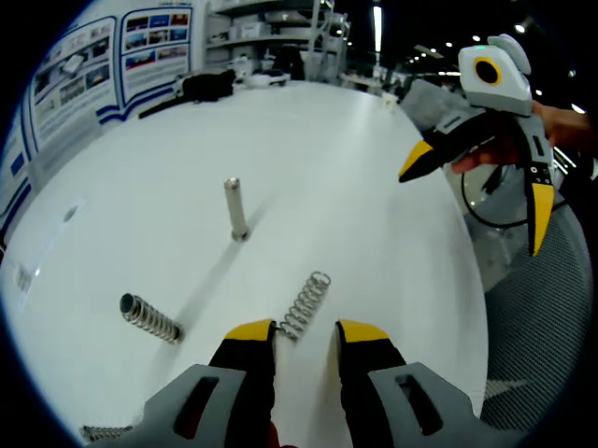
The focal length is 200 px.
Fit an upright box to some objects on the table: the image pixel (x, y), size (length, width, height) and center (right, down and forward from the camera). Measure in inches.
1. silver metal pin: [241, 231], [0.5, 0.4, 2.3], [-1.9, -0.3, 5.9] in

